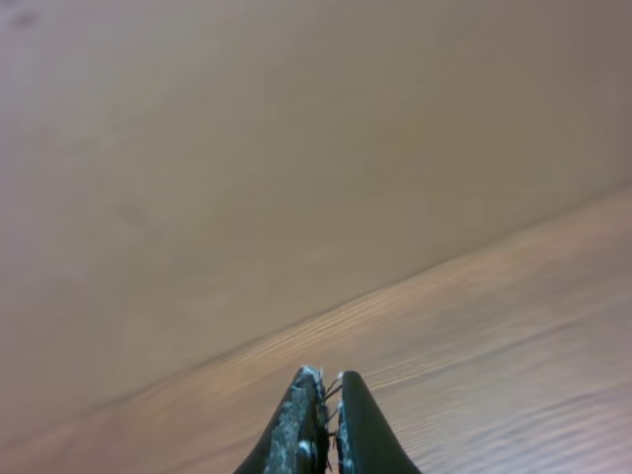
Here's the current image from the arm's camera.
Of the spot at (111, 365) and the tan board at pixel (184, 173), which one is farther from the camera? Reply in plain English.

The spot at (111, 365), I'd say.

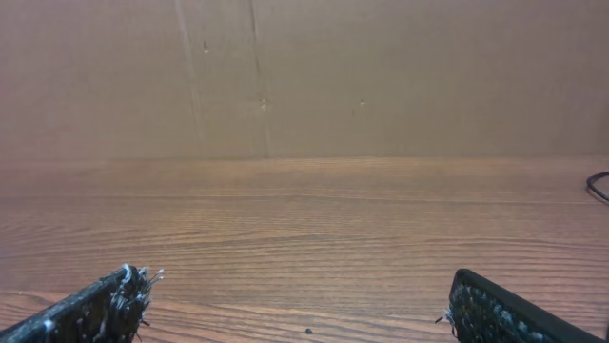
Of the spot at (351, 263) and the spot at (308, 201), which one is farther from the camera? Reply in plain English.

The spot at (308, 201), I'd say.

